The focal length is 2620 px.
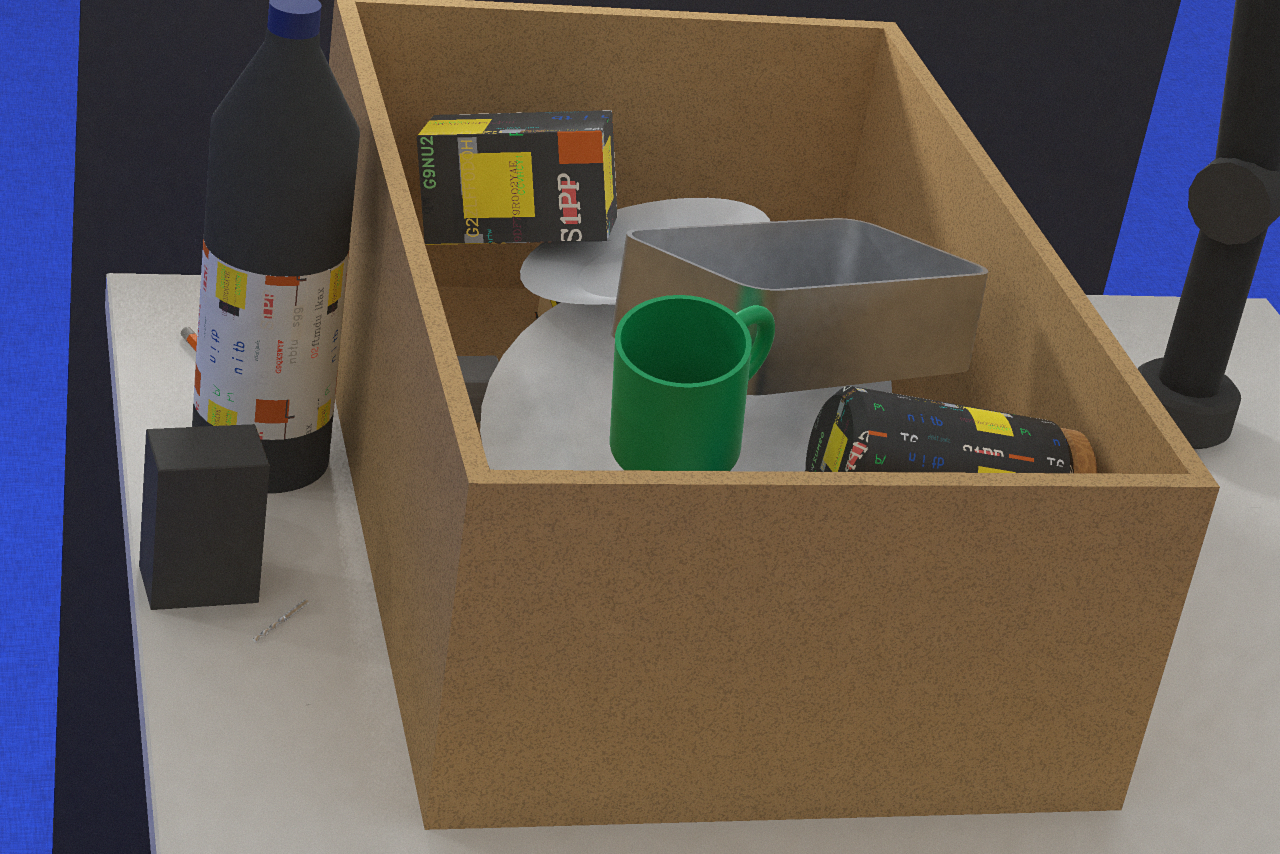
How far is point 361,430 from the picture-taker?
162.9cm

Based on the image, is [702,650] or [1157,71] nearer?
[702,650]

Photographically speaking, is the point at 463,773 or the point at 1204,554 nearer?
the point at 463,773

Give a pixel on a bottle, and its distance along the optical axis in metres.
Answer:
[277,249], 1.550 metres

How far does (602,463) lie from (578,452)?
19mm

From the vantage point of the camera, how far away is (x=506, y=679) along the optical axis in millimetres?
1347

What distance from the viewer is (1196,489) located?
137.3cm

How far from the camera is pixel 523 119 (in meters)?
1.764

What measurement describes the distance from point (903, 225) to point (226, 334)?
49.4 centimetres

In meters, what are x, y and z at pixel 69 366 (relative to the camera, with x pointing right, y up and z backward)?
(-0.482, 0.051, -2.214)

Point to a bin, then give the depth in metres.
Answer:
(824,316), 1.511 metres

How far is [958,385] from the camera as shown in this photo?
5.604ft

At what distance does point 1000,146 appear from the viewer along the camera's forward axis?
2291 mm

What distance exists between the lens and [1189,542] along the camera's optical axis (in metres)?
1.392

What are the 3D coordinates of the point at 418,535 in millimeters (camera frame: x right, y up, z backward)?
(-120, -59, -1418)

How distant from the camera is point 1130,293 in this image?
397.9 centimetres

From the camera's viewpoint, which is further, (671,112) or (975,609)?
(671,112)

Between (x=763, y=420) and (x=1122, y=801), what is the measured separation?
13.40 inches

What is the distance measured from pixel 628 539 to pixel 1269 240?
10.138ft
